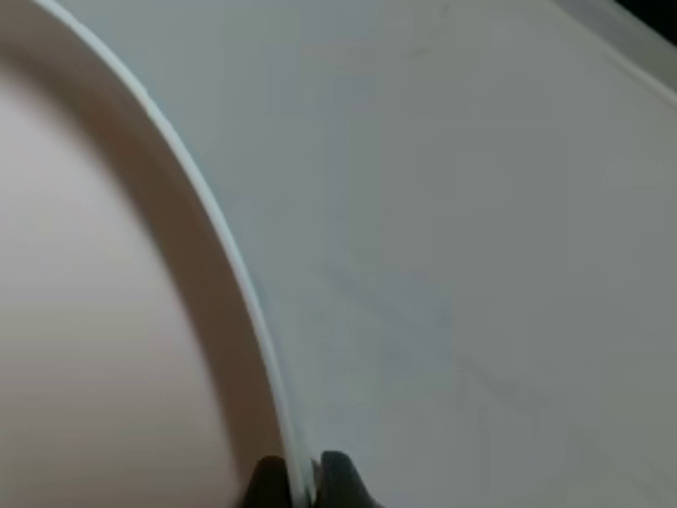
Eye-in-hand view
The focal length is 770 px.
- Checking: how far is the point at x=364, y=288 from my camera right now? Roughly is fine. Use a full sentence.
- From the lens, the point at x=364, y=288 is about 538 millimetres away.
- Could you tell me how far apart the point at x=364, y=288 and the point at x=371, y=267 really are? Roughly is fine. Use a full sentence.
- The distance from the point at x=364, y=288 to the point at x=371, y=267 is 17 millimetres.
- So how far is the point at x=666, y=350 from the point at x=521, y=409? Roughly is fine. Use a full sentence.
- The direct distance between the point at x=666, y=350 and the point at x=521, y=409 works out to 106 millimetres.
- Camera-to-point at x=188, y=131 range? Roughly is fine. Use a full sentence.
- The z-distance from the camera to the point at x=188, y=131 is 508 millimetres.
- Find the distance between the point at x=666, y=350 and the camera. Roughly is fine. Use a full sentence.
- By my estimate, the point at x=666, y=350 is 535 millimetres from the camera.
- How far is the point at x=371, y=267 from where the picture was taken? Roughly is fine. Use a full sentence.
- By my estimate, the point at x=371, y=267 is 532 millimetres from the camera.
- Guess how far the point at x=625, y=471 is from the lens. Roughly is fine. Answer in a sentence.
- The camera's distance to the point at x=625, y=471 comes out to 573 millimetres.
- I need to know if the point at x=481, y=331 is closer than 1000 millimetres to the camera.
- yes
